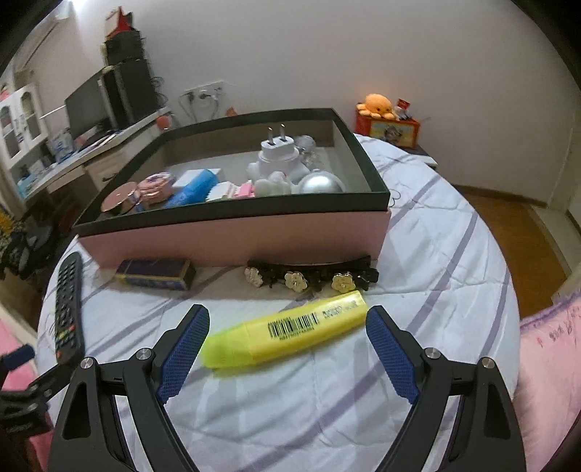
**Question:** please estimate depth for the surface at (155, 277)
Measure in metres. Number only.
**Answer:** 0.15

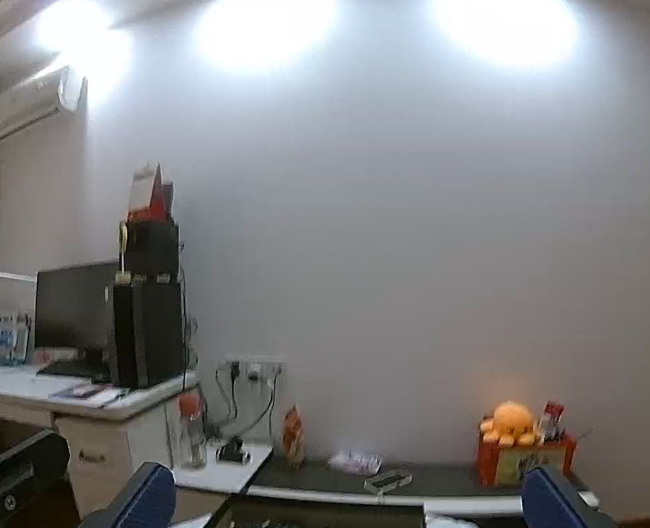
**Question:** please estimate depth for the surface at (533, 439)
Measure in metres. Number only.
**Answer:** 1.13

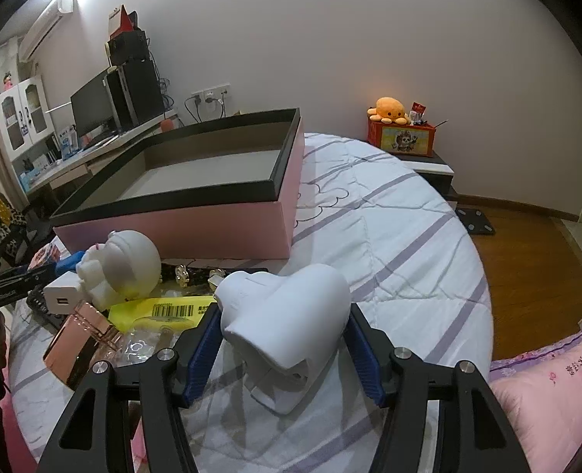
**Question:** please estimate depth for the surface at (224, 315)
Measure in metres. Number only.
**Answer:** 0.09

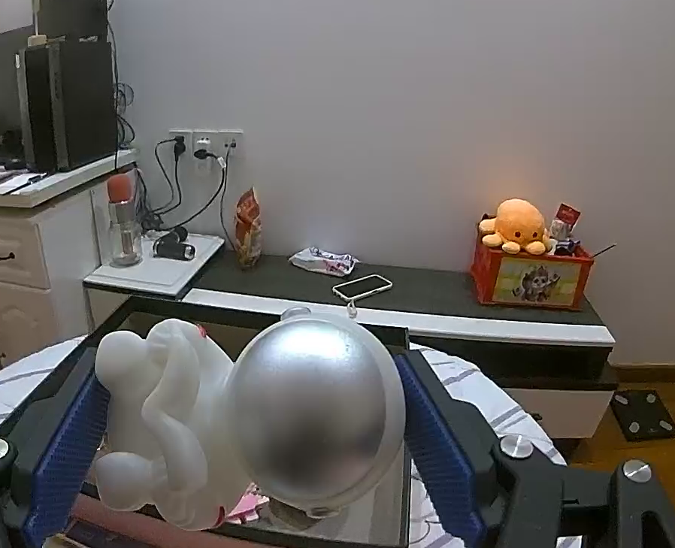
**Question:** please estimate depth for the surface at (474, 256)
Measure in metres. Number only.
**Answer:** 1.39

